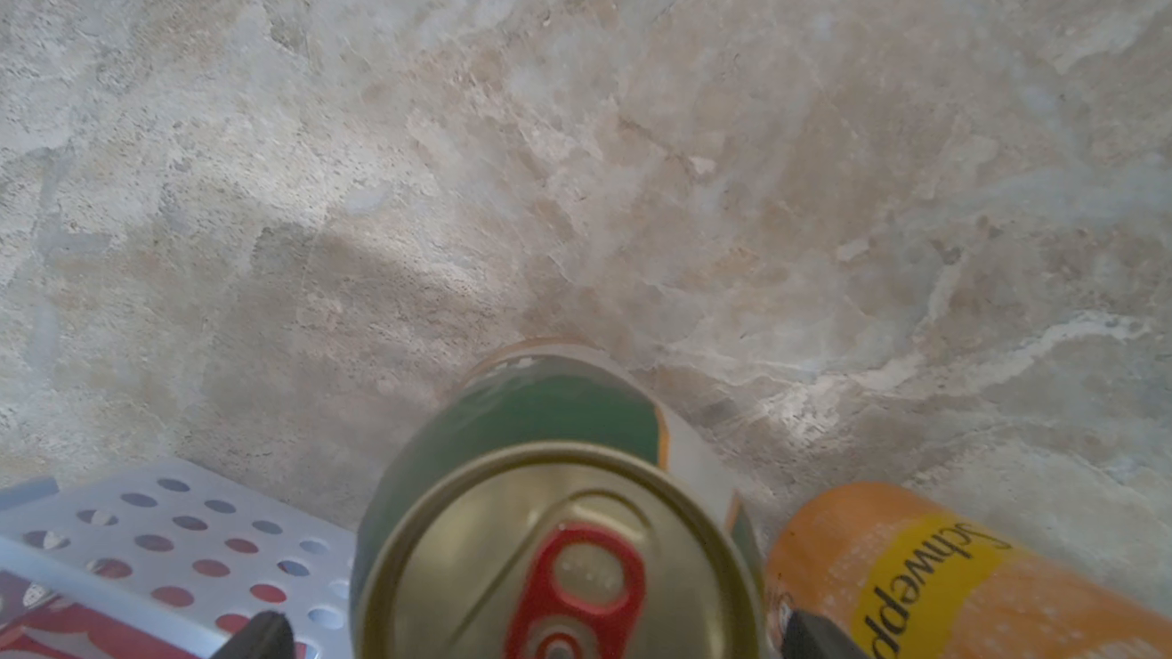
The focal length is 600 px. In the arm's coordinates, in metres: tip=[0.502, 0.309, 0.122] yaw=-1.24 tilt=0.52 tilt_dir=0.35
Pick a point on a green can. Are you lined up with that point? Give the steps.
Green can: pixel (559, 636)
Going straight down, the gripper lands at: (539, 642)
Error right in the image ≈ 0.003 m
Error up in the image ≈ 0.009 m
Image right, in the arm's axes = (cos(yaw), sin(yaw)) = (cos(-1.24), sin(-1.24)) = (0.325, -0.946)
Image up, in the arm's axes = (-sin(yaw), cos(yaw)) = (0.946, 0.325)
Move = error right · image right + error up · image up = 0.003 · (0.325, -0.946) + 0.009 · (0.946, 0.325) = (0.009, 0.000) m
Target = tip + move = (0.502, 0.309) + (0.009, 0.000) = (0.511, 0.309) m
Distance to move = √(0.009² + 0.000²) = 0.009 m
Lined up (within 0.02 m)? 0.009 < 0.02, so yes
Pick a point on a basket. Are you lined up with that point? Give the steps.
Basket: pixel (198, 554)
Going straight down, the gripper lands at: (539, 642)
Error right in the image ≈ -0.082 m
Error up in the image ≈ -0.004 m
Image right, in the arm's axes = (cos(yaw), sin(yaw)) = (cos(-1.24), sin(-1.24)) = (0.325, -0.946)
Image up, in the arm's axes = (-sin(yaw), cos(yaw)) = (0.946, 0.325)
Move = error right · image right + error up · image up = -0.082 · (0.325, -0.946) + (-0.004) · (0.946, 0.325) = (-0.030, 0.076) m
Target = tip + move = (0.502, 0.309) + (-0.030, 0.076) = (0.472, 0.385) m
Distance to move = √((-0.030)² + 0.076²) = 0.082 m
Lined up (within 0.02 m)? 0.082 ≥ 0.02, so no
